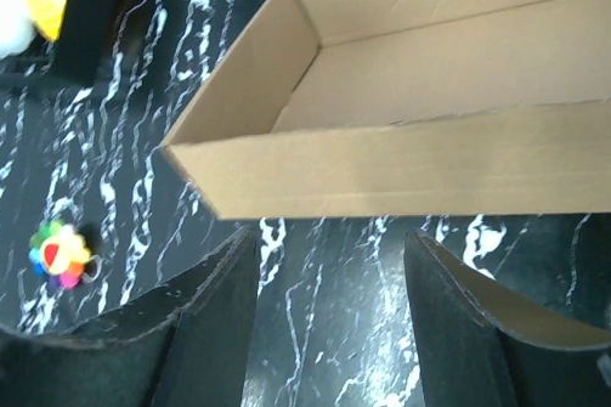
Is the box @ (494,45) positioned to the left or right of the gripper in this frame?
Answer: right
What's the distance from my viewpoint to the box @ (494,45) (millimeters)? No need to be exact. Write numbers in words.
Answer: three hundred thirteen millimetres
